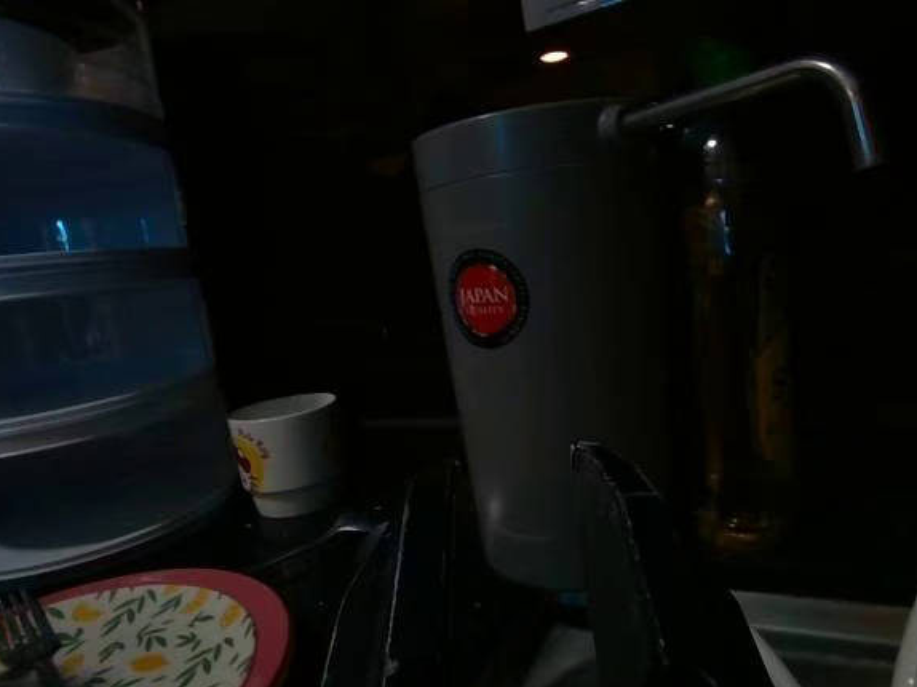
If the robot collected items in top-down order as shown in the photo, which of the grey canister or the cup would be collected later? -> the cup
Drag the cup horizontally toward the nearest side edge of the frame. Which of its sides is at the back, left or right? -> right
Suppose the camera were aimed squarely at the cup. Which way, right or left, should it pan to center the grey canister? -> right
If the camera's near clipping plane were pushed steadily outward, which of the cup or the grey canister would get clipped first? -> the grey canister
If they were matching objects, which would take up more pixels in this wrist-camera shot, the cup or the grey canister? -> the grey canister
